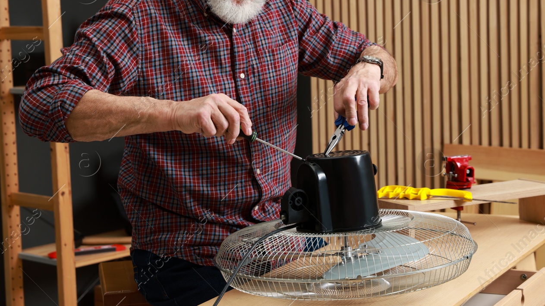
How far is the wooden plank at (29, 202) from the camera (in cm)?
332.2
